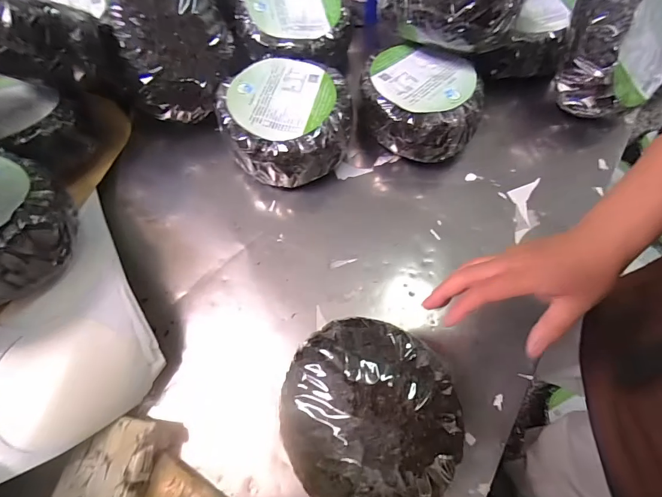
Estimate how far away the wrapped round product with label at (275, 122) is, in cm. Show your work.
Edge pixels: (217, 119), (353, 119)
Real size: about 20.4 cm
Apparent size = 353 - 217 = 136 px
Focal length: about 370 px
Distance from the camera = focal length * real size / apparent size = 370 * 20.4 / 136 = 55.5 cm
